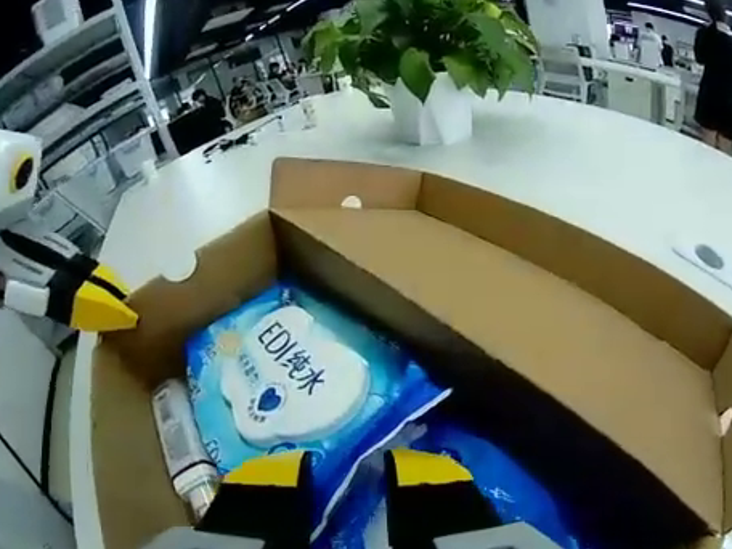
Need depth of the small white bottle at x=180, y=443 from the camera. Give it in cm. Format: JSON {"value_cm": 15.8}
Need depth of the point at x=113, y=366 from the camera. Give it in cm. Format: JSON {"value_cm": 16.6}
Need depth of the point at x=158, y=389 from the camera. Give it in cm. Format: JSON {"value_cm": 19.7}
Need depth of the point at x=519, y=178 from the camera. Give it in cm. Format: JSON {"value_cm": 39.0}
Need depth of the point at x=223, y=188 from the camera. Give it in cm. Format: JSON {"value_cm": 63.4}
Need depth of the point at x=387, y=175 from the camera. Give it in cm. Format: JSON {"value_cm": 29.2}
